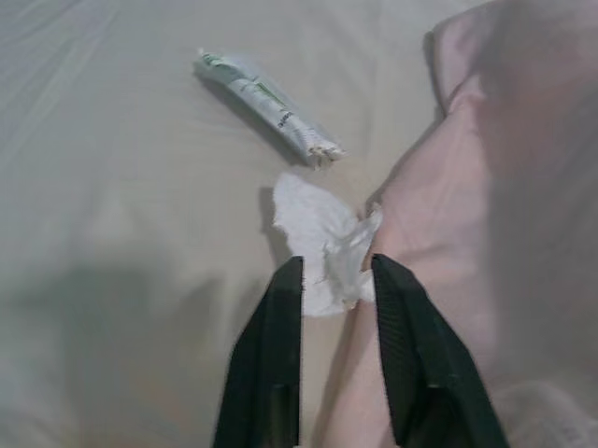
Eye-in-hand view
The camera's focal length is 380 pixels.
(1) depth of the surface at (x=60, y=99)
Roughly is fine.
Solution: 26 cm
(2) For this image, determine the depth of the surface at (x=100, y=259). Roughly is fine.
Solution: 20 cm
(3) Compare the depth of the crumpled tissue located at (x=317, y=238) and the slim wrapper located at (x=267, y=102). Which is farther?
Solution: the slim wrapper
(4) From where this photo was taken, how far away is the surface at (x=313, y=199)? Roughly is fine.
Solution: 23 cm
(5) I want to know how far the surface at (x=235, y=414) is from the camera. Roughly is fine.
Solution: 6 cm
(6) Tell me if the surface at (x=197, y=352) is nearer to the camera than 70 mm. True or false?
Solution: false
